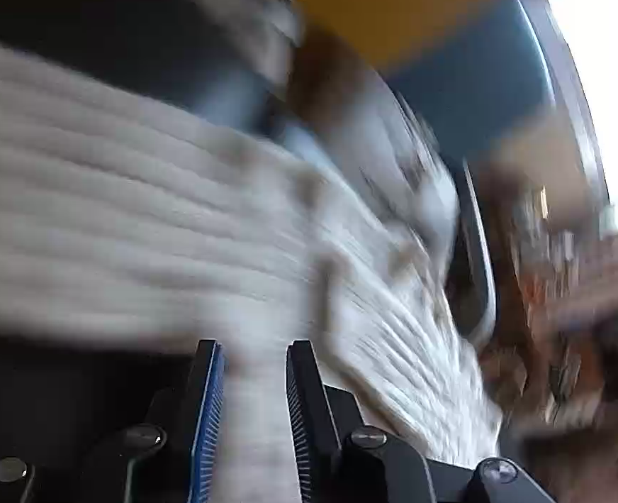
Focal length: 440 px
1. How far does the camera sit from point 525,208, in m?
1.440 m or so.
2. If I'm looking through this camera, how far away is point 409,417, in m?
Looks like 0.304 m.
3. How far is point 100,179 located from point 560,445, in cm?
Best guess: 312.5 cm.
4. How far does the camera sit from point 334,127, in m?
Close to 0.774 m.
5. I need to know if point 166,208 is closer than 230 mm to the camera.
Yes.
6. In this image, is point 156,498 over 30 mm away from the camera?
Yes.
